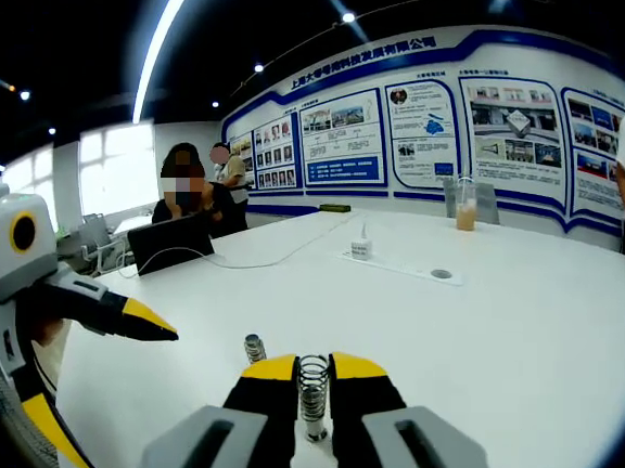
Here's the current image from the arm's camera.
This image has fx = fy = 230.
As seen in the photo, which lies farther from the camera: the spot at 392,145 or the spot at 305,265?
the spot at 392,145

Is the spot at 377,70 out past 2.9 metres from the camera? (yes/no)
no

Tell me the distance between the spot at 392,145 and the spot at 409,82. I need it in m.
0.70 metres

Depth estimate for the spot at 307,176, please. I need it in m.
2.95 metres

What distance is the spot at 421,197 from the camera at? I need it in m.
1.98 metres

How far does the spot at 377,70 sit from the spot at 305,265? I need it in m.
2.37 metres

